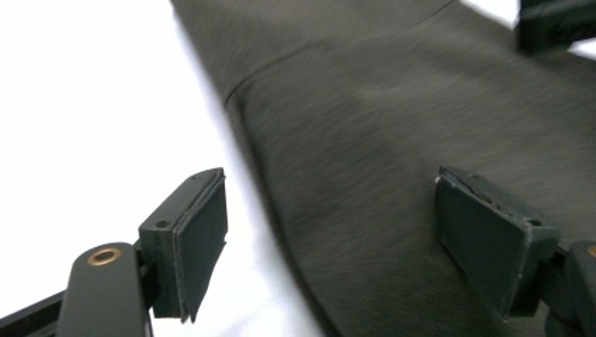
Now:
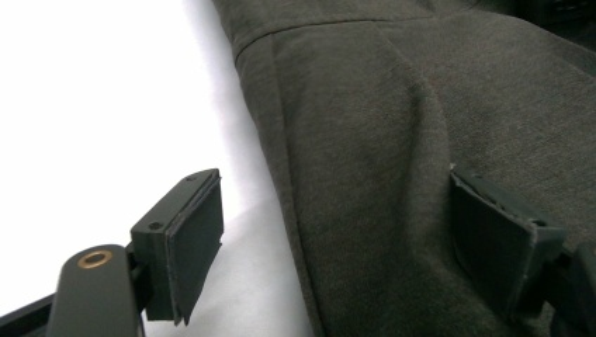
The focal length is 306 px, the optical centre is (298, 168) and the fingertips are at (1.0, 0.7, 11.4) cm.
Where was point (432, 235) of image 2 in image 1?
[421, 233]
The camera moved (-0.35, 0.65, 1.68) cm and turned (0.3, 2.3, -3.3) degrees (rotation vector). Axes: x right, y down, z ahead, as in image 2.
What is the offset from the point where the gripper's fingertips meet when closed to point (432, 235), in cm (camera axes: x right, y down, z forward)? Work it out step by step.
Match in image 1: (421, 233)
Lens distortion: small
Corrected for the turn = (421, 233) rotated by (-0.3, -2.3, 3.3) degrees = (403, 240)
Disparity in x = 403 − 432 = -29 px
Pixels from centre = 403 − 298 = 105 px
Depth = (focal length × move right − pixels from centre × move ahead) / disparity = (306 × (-0.35) − 105 × 1.68) / (-29) = (-107.1 − 176.4) / (-29) = -283.5 / (-29) = 9.8 cm
Right of the camera = (x − centre x) × depth / focal length = (432 − 298) × 9.8 / 306 = 4.3 cm
Down from the camera = (y − centre y) × depth / focal length = (235 − 168) × 9.8 / 306 = 2.1 cm
From the fingertips = (right, down, depth) − fingertips = (4.3, 2.1, 9.8) − (1.0, 0.7, 11.4) = (3.3, 1.4, -1.6) cm
Is that point where the fingertips would close? maybe
